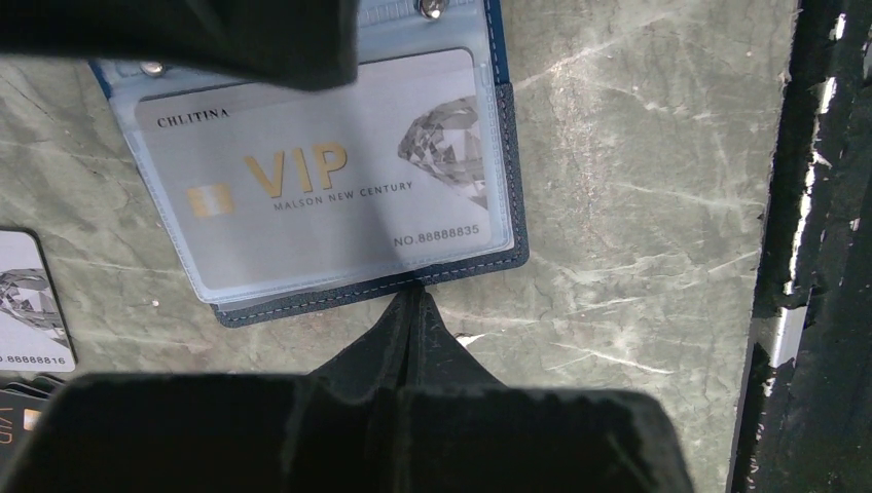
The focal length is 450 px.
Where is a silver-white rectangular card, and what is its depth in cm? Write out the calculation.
Location: (328, 189)
Endpoints: (159, 205), (501, 151)
Size in the image = sqrt((501 - 159)^2 + (205 - 151)^2) = 346 px
True size ≈ 9.5 cm
Depth = focal length * true size / size in the image = 450 * 9.5 / 346 = 12.4 cm
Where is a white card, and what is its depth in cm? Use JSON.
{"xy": [34, 338], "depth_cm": 14.7}
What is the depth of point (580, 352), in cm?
16.9
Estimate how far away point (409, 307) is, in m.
0.125
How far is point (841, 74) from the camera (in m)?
0.127
